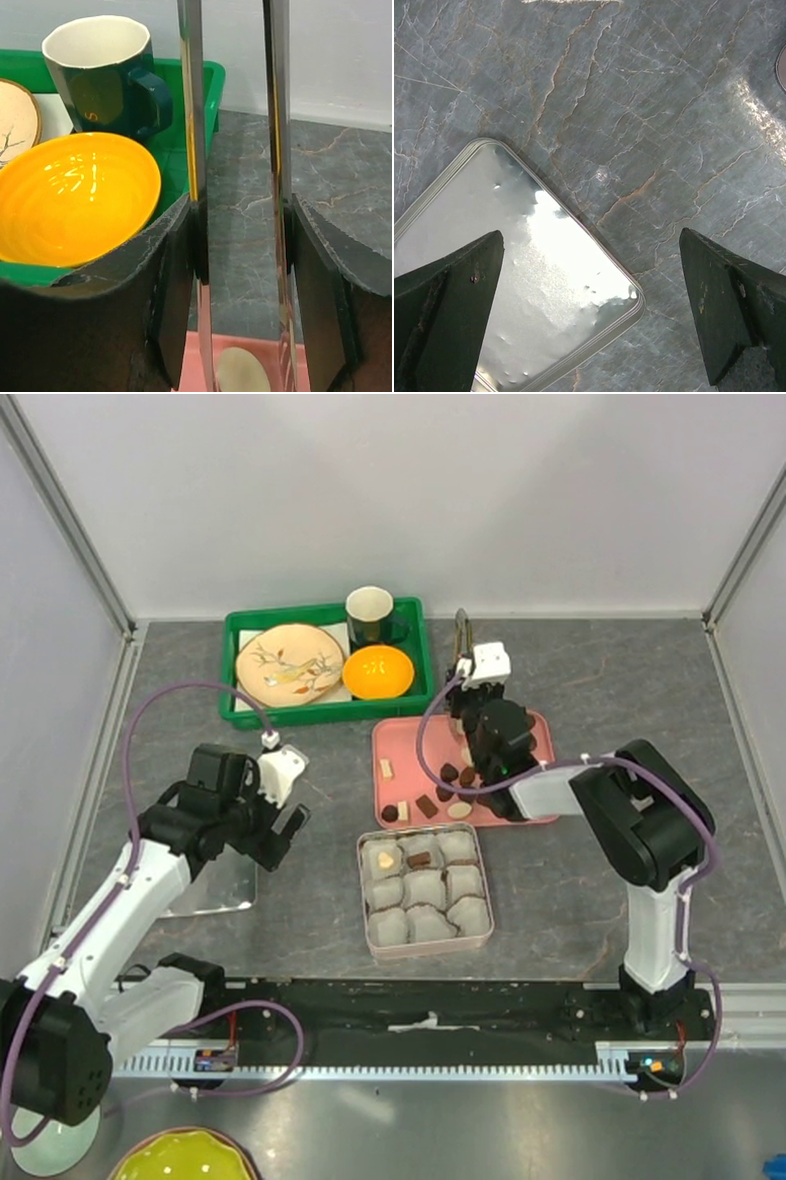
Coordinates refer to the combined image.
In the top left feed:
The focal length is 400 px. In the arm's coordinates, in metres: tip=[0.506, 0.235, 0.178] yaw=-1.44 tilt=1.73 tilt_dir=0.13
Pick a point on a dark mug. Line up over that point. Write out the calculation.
Dark mug: at (104, 73)
Going straight down, the gripper lands at: (239, 362)
Gap right in the image ≈ -0.105 m
Gap up in the image ≈ 0.163 m
Image right, in the arm's axes = (cos(yaw), sin(yaw)) = (cos(-1.44), sin(-1.44)) = (0.130, -0.991)
Image up, in the arm's axes = (-sin(yaw), cos(yaw)) = (0.991, 0.130)
Move = gap right * image right + gap up * image up = -0.105 * (0.130, -0.991) + 0.163 * (0.991, 0.130) = (0.148, 0.125) m
Target = tip + move = (0.506, 0.235) + (0.148, 0.125) = (0.654, 0.360) m
Length of the move = sqrt(0.148^2 + 0.125^2) = 0.194 m
Lined up before the move (within 0.02 m)? 0.194 >= 0.02, so no
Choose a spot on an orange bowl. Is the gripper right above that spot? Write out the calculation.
Orange bowl: at (69, 194)
Going straight down, the gripper lands at: (239, 362)
Gap right in the image ≈ -0.134 m
Gap up in the image ≈ 0.110 m
Image right, in the arm's axes = (cos(yaw), sin(yaw)) = (cos(-1.44), sin(-1.44)) = (0.130, -0.991)
Image up, in the arm's axes = (-sin(yaw), cos(yaw)) = (0.991, 0.130)
Move = gap right * image right + gap up * image up = -0.134 * (0.130, -0.991) + 0.110 * (0.991, 0.130) = (0.092, 0.147) m
Target = tip + move = (0.506, 0.235) + (0.092, 0.147) = (0.598, 0.382) m
Length of the move = sqrt(0.092^2 + 0.147^2) = 0.173 m
Lined up (within 0.02 m)? 0.173 >= 0.02, so no
